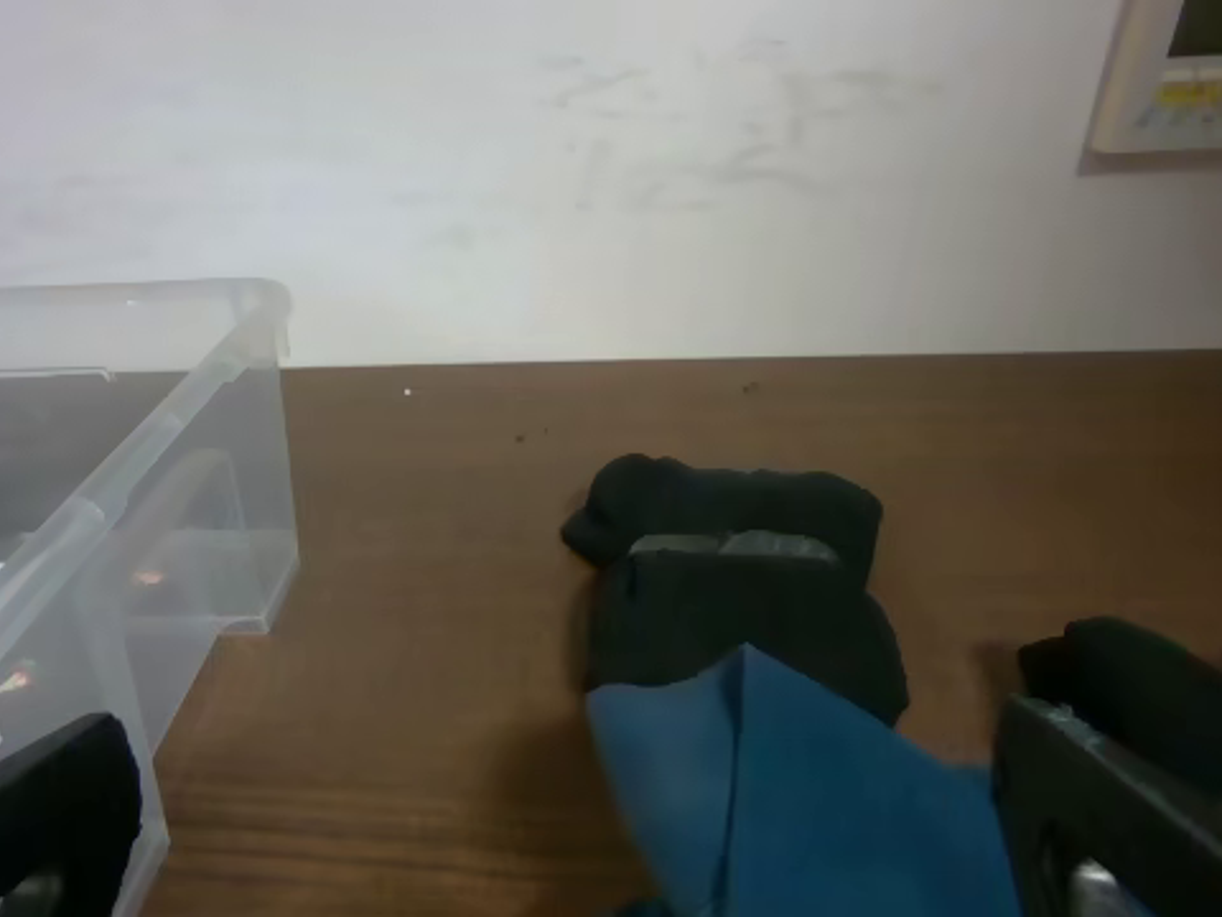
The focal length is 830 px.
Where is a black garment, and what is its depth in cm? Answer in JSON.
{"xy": [655, 497], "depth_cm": 40.3}
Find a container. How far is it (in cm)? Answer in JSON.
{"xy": [52, 419], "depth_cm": 41.2}
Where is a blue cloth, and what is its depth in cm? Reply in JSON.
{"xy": [798, 816], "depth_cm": 19.9}
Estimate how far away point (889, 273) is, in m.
0.580
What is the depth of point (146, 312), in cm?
38.0
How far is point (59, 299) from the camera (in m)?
0.384
